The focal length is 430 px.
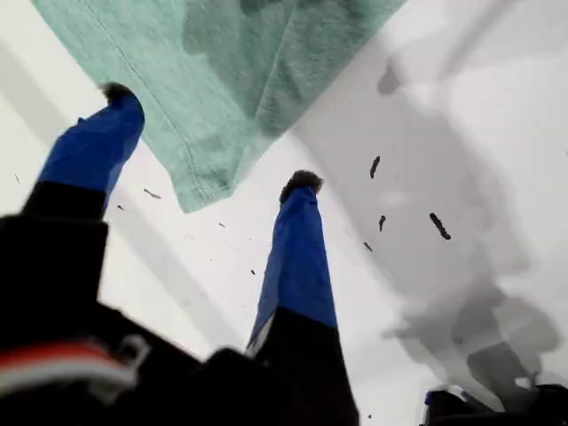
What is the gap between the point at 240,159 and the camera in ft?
0.713

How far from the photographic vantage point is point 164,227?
27.7 cm

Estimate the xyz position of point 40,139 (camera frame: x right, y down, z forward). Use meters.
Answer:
(-0.148, -0.045, 0.269)

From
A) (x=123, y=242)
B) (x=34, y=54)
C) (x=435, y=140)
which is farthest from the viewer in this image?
(x=123, y=242)

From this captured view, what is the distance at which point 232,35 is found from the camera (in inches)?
7.08

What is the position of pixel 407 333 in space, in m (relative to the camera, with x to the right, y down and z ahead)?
(0.072, 0.068, 0.248)

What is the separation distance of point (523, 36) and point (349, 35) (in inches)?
2.27

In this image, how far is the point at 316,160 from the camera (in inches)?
7.96

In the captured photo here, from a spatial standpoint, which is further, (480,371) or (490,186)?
(480,371)

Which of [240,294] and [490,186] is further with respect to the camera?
[240,294]

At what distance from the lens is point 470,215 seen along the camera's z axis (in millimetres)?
188

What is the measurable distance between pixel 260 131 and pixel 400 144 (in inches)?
2.50

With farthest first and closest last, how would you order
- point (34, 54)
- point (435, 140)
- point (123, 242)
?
point (123, 242)
point (34, 54)
point (435, 140)

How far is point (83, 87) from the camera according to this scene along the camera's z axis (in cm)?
23.0

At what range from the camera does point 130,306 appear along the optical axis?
1.159 feet

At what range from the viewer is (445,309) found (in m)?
0.226

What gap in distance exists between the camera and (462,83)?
159 millimetres

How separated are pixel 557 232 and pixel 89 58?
0.227m

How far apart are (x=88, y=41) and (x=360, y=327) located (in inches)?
8.37

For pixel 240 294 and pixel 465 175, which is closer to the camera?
pixel 465 175

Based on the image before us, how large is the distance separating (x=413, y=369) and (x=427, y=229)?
109 mm

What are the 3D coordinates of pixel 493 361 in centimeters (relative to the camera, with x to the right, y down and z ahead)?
(11.4, 8.0, 23.5)

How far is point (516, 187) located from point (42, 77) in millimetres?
240
